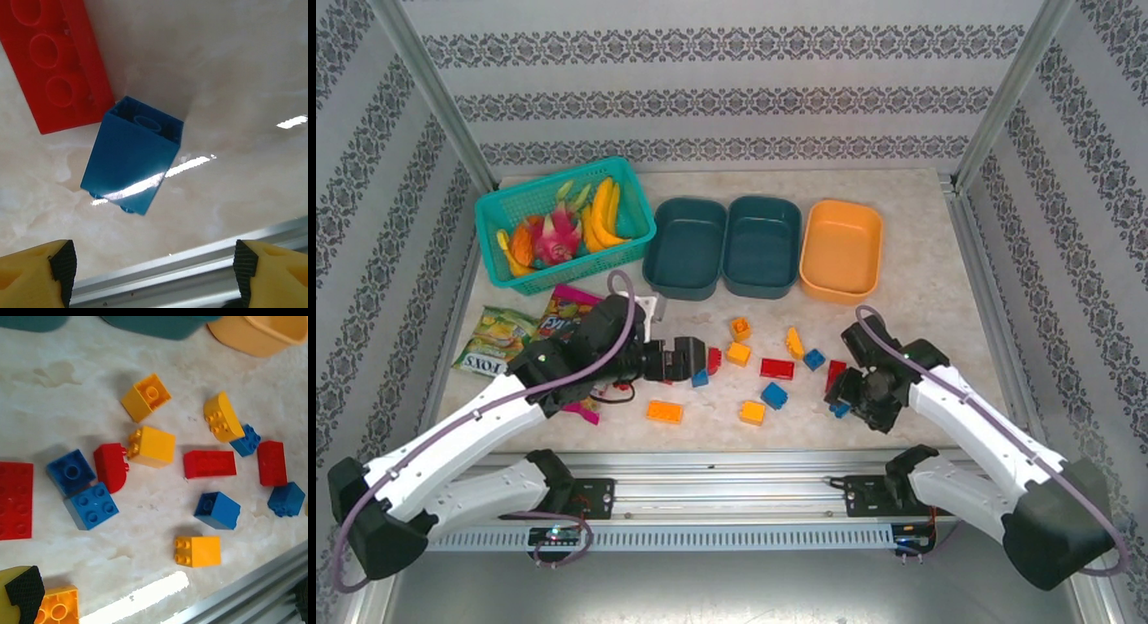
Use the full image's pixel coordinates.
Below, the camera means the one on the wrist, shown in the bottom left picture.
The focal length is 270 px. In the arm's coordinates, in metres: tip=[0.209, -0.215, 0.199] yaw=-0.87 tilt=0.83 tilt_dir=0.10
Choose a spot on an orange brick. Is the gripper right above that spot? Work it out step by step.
Orange brick: pixel (197, 551)
Where the gripper would land: (67, 552)
Offset right in the picture ≈ 0.126 m
Offset up in the picture ≈ 0.000 m
Picture right, in the arm's axes = (cos(yaw), sin(yaw)) = (cos(-0.87), sin(-0.87)) = (0.645, -0.764)
Picture up, in the arm's axes = (-sin(yaw), cos(yaw)) = (0.764, 0.645)
Move = offset right × picture right + offset up × picture up = 0.126 × (0.645, -0.764) + 0.000 × (0.764, 0.645) = (0.081, -0.096) m
Target = tip + move = (0.209, -0.215) + (0.081, -0.096) = (0.290, -0.311) m
Length of the move = √(0.081² + (-0.096)²) = 0.126 m
Lined up (within 0.02 m)? 0.126 ≥ 0.02, so no
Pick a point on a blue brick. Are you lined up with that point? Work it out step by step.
Blue brick: pixel (217, 509)
Where the gripper would land: (67, 552)
Offset right in the picture ≈ 0.151 m
Offset up in the picture ≈ 0.046 m
Picture right, in the arm's axes = (cos(yaw), sin(yaw)) = (cos(-0.87), sin(-0.87)) = (0.645, -0.764)
Picture up, in the arm's axes = (-sin(yaw), cos(yaw)) = (0.764, 0.645)
Move = offset right × picture right + offset up × picture up = 0.151 × (0.645, -0.764) + 0.046 × (0.764, 0.645) = (0.133, -0.086) m
Target = tip + move = (0.209, -0.215) + (0.133, -0.086) = (0.342, -0.301) m
Length of the move = √(0.133² + (-0.086)²) = 0.158 m
Lined up (within 0.02 m)? 0.158 ≥ 0.02, so no
